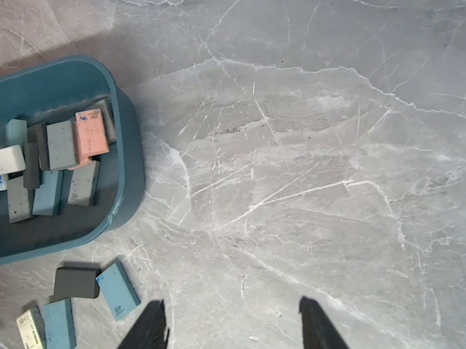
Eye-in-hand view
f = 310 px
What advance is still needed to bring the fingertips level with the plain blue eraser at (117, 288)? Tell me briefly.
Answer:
14.7 cm ahead.
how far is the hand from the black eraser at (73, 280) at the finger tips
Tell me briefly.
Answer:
Around 28.1 cm to the black eraser at (73, 280).
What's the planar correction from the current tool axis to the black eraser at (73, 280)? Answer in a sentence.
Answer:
The sideways and vertical offset from the gripper's axis to the black eraser at (73, 280) is 16.1 cm to the left and 16.9 cm down.
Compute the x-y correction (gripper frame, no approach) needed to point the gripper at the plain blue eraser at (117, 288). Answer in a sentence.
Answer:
You'd move 11.3 cm to the left and 16.7 cm down.
